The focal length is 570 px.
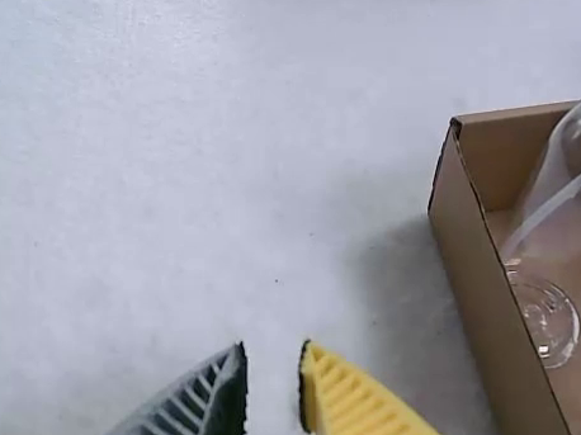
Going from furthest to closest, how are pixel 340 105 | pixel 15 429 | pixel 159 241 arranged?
pixel 340 105 > pixel 159 241 > pixel 15 429

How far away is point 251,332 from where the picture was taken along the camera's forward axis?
0.20 meters

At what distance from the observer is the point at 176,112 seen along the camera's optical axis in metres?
0.27

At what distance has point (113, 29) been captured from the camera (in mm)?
302

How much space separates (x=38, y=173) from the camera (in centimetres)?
24.6

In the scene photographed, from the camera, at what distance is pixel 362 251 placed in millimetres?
220

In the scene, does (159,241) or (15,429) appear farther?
(159,241)

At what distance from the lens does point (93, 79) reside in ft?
0.92

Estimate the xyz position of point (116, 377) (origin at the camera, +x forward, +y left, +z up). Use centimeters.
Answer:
(19.2, 5.9, -5.4)

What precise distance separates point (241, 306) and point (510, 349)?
9.2 centimetres

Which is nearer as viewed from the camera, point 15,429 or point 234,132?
point 15,429

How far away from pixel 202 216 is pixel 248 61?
0.10 m

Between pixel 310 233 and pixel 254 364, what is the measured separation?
58 mm

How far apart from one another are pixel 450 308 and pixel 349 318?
37mm

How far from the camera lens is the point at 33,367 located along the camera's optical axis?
0.638ft

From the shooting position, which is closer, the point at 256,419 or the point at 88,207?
the point at 256,419

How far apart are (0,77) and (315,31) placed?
0.513ft

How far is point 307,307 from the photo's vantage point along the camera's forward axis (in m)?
0.21

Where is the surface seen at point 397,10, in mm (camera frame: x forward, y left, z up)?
(306, -56, 107)

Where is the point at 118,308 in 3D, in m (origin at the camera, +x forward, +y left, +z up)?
(0.207, 0.063, -0.033)

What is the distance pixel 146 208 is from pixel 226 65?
0.09 meters

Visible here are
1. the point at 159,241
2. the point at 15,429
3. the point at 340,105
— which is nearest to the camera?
the point at 15,429

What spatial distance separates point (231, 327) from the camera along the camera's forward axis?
202mm
